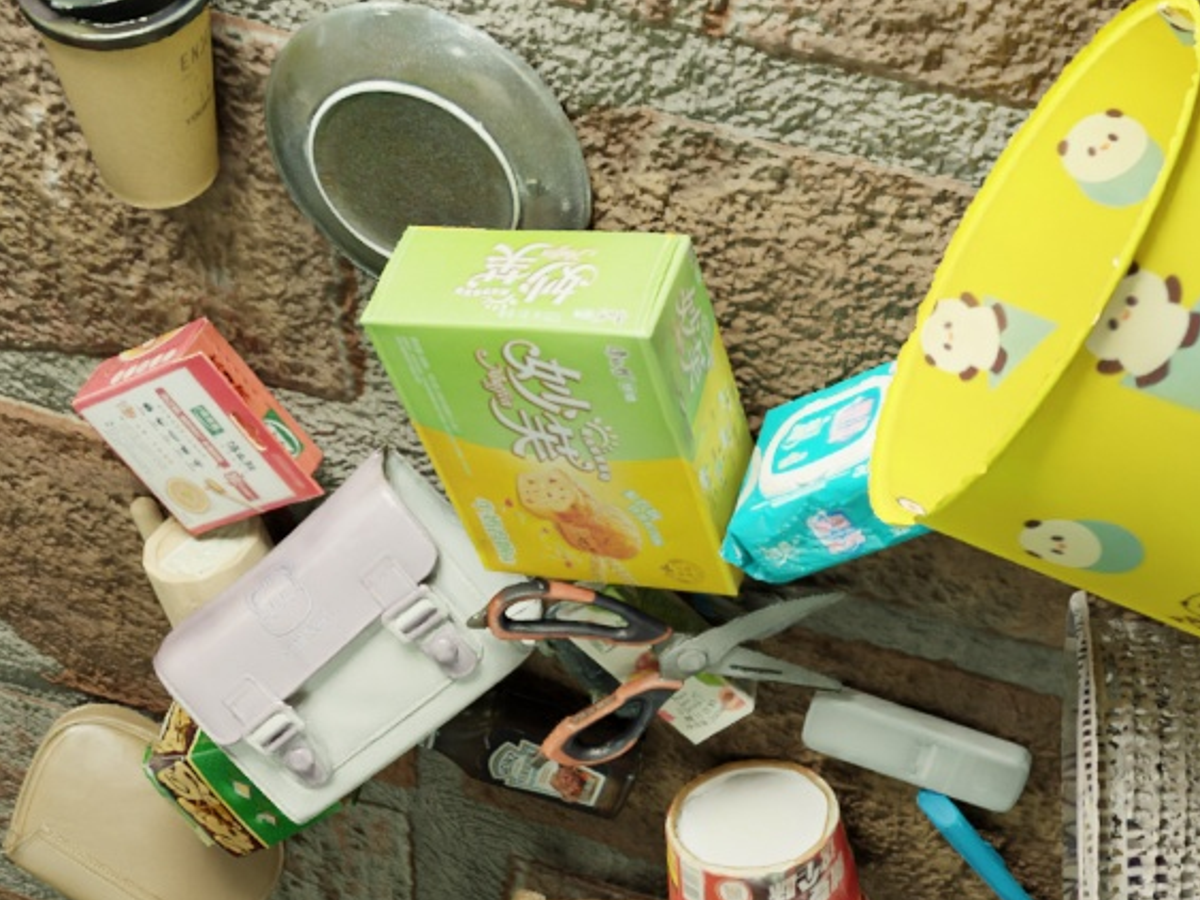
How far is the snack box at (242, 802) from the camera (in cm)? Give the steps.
Endpoints: (169, 709), (328, 815)
Real size: about 13.3 cm
Apparent size = sqrt((328 - 169)^2 + (815 - 709)^2) = 191 px
Focal length: about 1960 px
Distance from the camera = focal length * real size / apparent size = 1960 * 13.3 / 191 = 136.5 cm
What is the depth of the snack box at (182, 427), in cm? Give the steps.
Endpoints: (126, 350), (269, 511)
Real size: about 12.8 cm
Apparent size = sqrt((269 - 126)^2 + (511 - 350)^2) = 215 px
Distance from the camera = focal length * real size / apparent size = 1960 * 12.8 / 215 = 116.7 cm
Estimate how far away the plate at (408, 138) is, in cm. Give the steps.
Endpoints: (265, 134), (577, 134)
Real size: about 15.6 cm
Apparent size = 577 - 265 = 312 px
Distance from the camera = focal length * real size / apparent size = 1960 * 15.6 / 312 = 98.0 cm
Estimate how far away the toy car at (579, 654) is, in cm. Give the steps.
Endpoints: (548, 604), (595, 701)
Real size: about 6.6 cm
Apparent size = sqrt((595 - 548)^2 + (701 - 604)^2) = 108 px
Distance from the camera = focal length * real size / apparent size = 1960 * 6.6 / 108 = 119.8 cm
